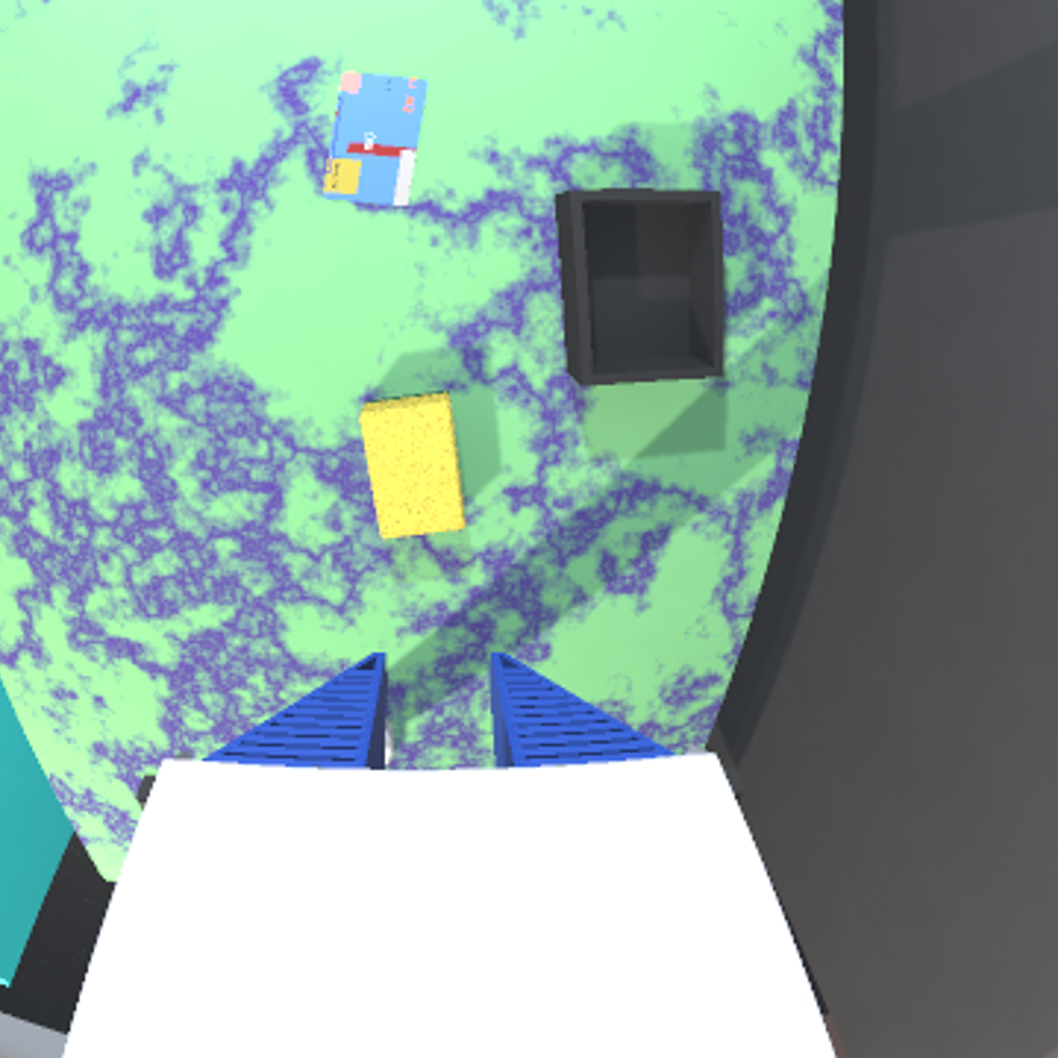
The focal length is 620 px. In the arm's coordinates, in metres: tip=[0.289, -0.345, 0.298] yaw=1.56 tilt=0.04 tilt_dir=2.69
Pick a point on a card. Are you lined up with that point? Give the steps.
Card: at (374, 139)
Spot straight below the gripper: (429, 378)
Offset right in the image ≈ -0.036 m
Offset up in the image ≈ 0.159 m
Image right, in the arm's axes = (cos(yaw), sin(yaw)) = (cos(1.56), sin(1.56)) = (0.011, 1.000)
Image up, in the arm's axes = (-sin(yaw), cos(yaw)) = (-1.000, 0.011)
Move = offset right × image right + offset up × image up = -0.036 × (0.011, 1.000) + 0.159 × (-1.000, 0.011) = (-0.159, -0.034) m
Target = tip + move = (0.289, -0.345) + (-0.159, -0.034) = (0.130, -0.379) m
Distance to move = √((-0.159)² + (-0.034)²) = 0.163 m
Lined up (within 0.02 m)? 0.163 ≥ 0.02, so no
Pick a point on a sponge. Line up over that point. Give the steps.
Sponge: at (412, 462)
Spot straight below the gripper: (429, 378)
Offset right in the image ≈ -0.010 m
Offset up in the image ≈ -0.047 m
Image right, in the arm's axes = (cos(yaw), sin(yaw)) = (cos(1.56), sin(1.56)) = (0.011, 1.000)
Image up, in the arm's axes = (-sin(yaw), cos(yaw)) = (-1.000, 0.011)
Move = offset right × image right + offset up × image up = -0.010 × (0.011, 1.000) + (-0.047) × (-1.000, 0.011) = (0.047, -0.011) m
Target = tip + move = (0.289, -0.345) + (0.047, -0.011) = (0.336, -0.356) m
Distance to move = √(0.047² + (-0.011)²) = 0.048 m
Lined up before the move (within 0.02 m)? 0.048 ≥ 0.02, so no
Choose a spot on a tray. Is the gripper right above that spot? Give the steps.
Tray: at (642, 283)
Spot straight below the gripper: (429, 378)
Offset right in the image ≈ 0.139 m
Offset up in the image ≈ 0.071 m
Image right, in the arm's axes = (cos(yaw), sin(yaw)) = (cos(1.56), sin(1.56)) = (0.011, 1.000)
Image up, in the arm's axes = (-sin(yaw), cos(yaw)) = (-1.000, 0.011)
Move = offset right × image right + offset up × image up = 0.139 × (0.011, 1.000) + 0.071 × (-1.000, 0.011) = (-0.069, 0.140) m
Target = tip + move = (0.289, -0.345) + (-0.069, 0.140) = (0.220, -0.205) m
Distance to move = √((-0.069)² + 0.140²) = 0.156 m
Lined up (within 0.02 m)? 0.156 ≥ 0.02, so no
